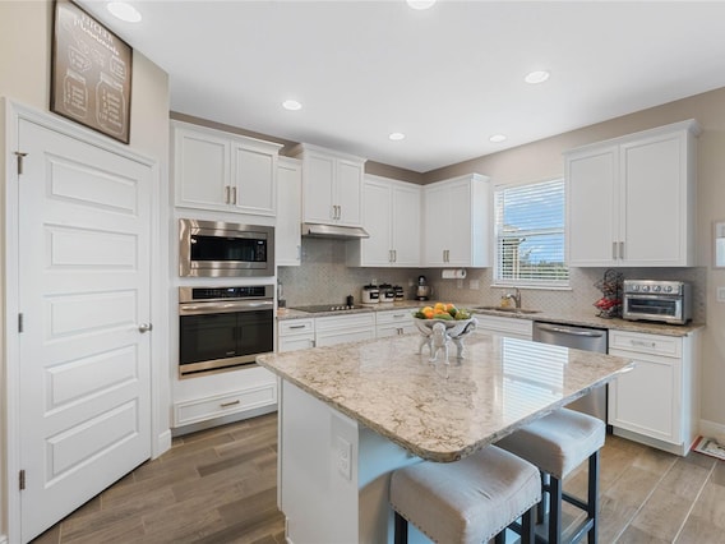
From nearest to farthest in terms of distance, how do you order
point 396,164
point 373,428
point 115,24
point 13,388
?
point 373,428 → point 13,388 → point 115,24 → point 396,164

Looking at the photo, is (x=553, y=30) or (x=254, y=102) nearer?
(x=553, y=30)

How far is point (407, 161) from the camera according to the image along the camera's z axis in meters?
4.79

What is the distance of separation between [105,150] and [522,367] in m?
2.64

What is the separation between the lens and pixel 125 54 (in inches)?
93.8

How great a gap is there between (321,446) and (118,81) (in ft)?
8.17

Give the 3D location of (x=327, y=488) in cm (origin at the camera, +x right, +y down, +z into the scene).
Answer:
(-13, 84, 141)

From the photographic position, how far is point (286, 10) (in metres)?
2.04

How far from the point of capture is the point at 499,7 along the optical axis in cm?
194

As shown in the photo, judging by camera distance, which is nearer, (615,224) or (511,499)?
(511,499)

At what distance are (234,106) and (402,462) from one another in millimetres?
3142

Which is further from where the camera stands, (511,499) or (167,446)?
(167,446)

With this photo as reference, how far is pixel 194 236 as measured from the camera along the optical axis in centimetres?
300

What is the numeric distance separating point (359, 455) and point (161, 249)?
221 centimetres

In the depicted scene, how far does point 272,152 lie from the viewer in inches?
135

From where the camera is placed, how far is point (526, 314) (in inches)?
138

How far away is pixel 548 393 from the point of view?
1240 mm

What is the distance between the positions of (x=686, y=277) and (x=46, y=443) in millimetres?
4537

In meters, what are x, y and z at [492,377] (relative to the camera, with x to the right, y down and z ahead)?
(0.53, 0.43, 1.46)

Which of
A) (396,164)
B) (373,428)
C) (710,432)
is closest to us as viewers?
(373,428)

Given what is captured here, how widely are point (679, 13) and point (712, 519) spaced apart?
278 centimetres

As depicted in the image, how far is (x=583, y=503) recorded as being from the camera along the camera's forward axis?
5.73 feet

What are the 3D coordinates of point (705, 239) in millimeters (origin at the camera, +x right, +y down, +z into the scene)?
(2777, -263, 2799)
